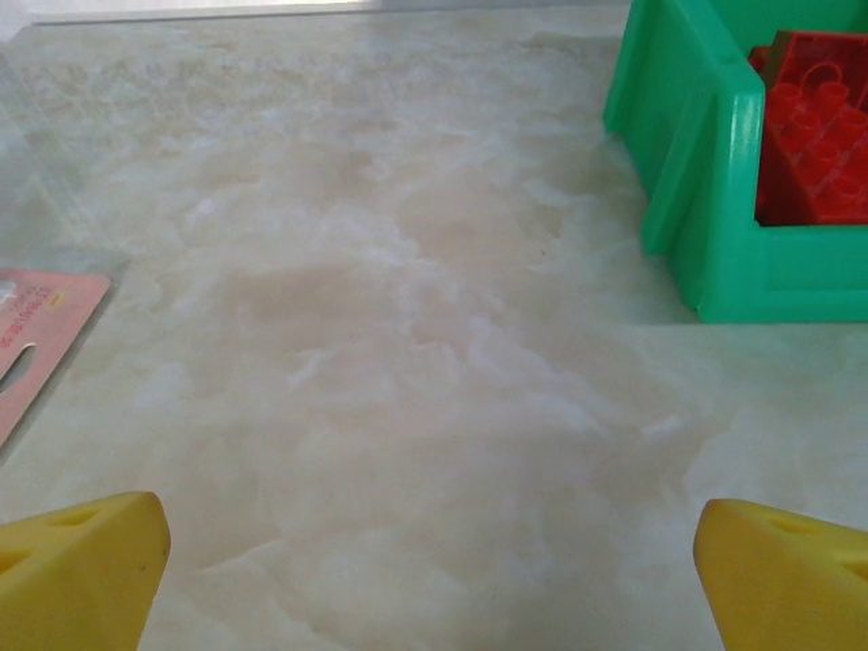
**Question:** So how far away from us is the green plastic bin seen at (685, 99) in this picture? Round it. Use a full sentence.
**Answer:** The distance from the camera to the green plastic bin seen at (685, 99) comes out to 0.19 m.

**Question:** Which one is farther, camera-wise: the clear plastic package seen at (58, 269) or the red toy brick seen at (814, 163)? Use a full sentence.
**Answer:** Between the clear plastic package seen at (58, 269) and the red toy brick seen at (814, 163), the greater distance from the camera belongs to the clear plastic package.

